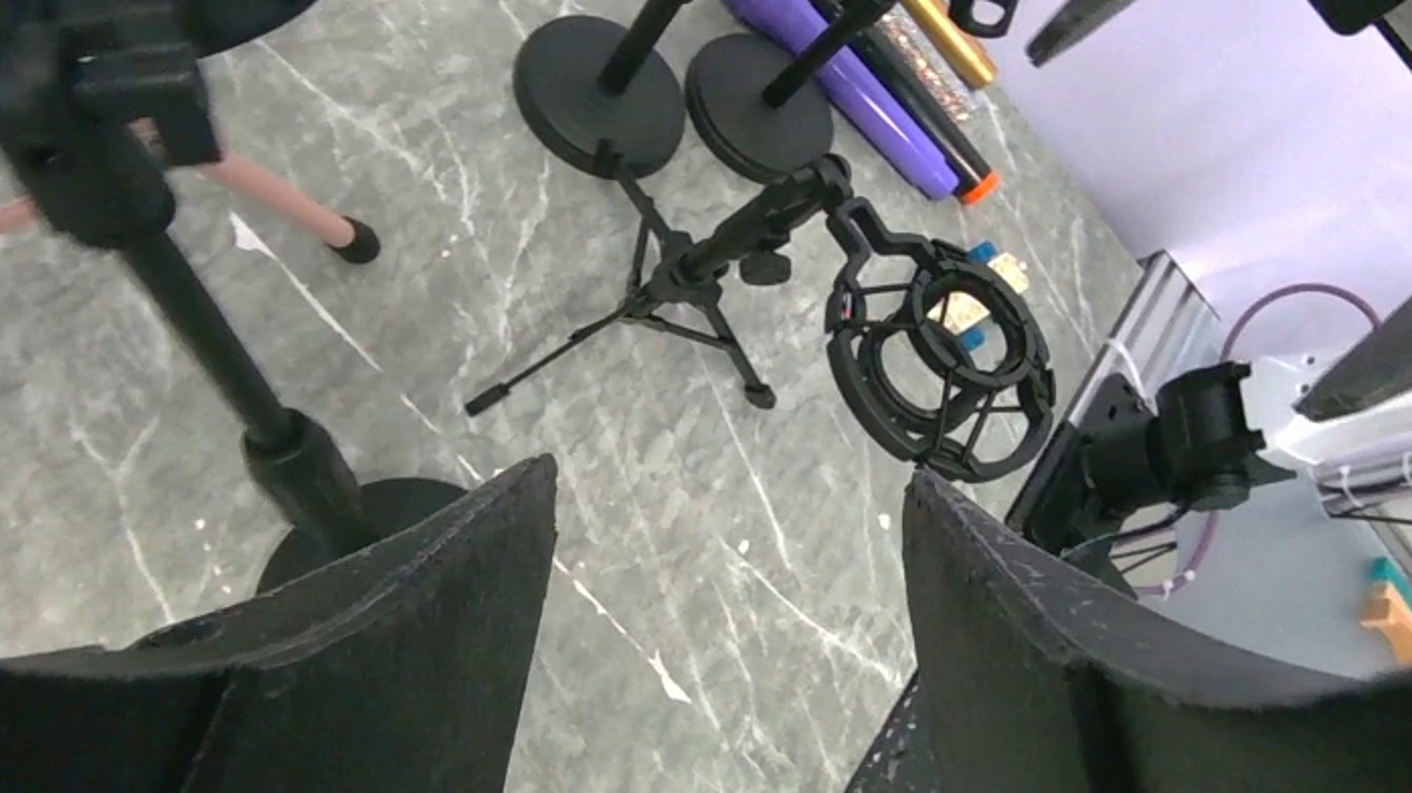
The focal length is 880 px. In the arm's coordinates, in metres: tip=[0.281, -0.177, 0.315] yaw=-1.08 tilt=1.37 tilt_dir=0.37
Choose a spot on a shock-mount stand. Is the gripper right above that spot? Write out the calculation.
Shock-mount stand: pixel (745, 243)
Where the gripper would land: (405, 669)
Error right in the picture ≈ 0.083 m
Error up in the picture ≈ 0.166 m
Picture right, in the arm's axes = (cos(yaw), sin(yaw)) = (cos(-1.08), sin(-1.08)) = (0.471, -0.882)
Picture up, in the arm's axes = (-sin(yaw), cos(yaw)) = (0.882, 0.471)
Move = error right · picture right + error up · picture up = 0.083 · (0.471, -0.882) + 0.166 · (0.882, 0.471) = (0.186, 0.005) m
Target = tip + move = (0.281, -0.177) + (0.186, 0.005) = (0.467, -0.172) m
Length of the move = √(0.186² + 0.005²) = 0.186 m
Lined up (within 0.02 m)? 0.186 ≥ 0.02, so no
